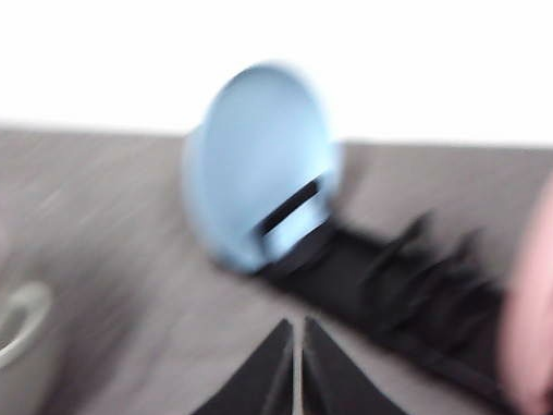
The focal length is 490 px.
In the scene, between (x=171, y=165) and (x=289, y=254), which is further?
(x=171, y=165)

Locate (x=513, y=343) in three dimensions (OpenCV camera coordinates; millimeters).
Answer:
(141, 81, 289)

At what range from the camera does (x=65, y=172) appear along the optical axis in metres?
0.752

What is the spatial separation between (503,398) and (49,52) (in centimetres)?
78.7

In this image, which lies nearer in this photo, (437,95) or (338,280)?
(338,280)

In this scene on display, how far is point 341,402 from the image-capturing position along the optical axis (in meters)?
0.083

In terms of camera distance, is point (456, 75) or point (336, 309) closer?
point (336, 309)

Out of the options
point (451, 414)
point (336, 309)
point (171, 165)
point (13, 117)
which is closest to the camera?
point (451, 414)

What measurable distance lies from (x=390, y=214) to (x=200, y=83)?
1.188 ft

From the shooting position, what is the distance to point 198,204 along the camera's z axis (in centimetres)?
45.0

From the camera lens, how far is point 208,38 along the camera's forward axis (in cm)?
71.4

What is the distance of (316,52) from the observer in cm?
68.2

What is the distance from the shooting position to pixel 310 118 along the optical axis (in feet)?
1.779

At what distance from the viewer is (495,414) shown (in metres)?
0.377

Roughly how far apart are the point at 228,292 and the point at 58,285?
19.1cm

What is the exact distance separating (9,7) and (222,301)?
589mm

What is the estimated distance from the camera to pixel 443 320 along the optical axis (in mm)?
427

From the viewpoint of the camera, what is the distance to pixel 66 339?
48.7cm

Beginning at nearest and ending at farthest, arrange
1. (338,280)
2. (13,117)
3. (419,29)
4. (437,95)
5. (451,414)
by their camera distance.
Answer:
(451,414) < (338,280) < (419,29) < (437,95) < (13,117)

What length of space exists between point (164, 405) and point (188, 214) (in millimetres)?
272

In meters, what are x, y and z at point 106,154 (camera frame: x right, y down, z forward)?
(-0.265, -0.083, 0.784)

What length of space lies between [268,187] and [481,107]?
341 mm

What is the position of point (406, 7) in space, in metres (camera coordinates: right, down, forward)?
(0.163, -0.251, 0.618)
